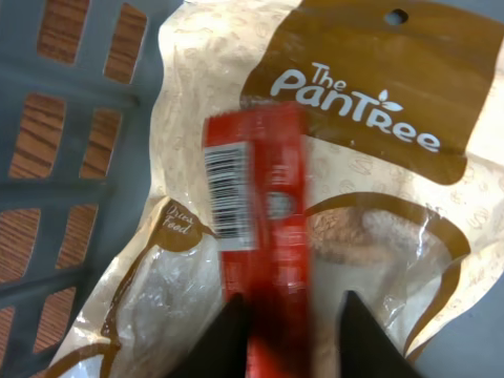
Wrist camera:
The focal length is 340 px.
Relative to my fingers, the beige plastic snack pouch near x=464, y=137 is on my right.
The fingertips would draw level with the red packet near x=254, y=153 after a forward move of 0.9cm.
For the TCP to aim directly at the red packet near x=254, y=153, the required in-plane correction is 0.8cm left and 4.3cm up.
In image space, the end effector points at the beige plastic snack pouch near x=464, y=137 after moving up.
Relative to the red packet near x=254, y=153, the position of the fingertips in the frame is lower.
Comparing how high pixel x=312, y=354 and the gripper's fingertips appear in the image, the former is lower.
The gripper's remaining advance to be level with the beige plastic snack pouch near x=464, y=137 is 3.0cm.
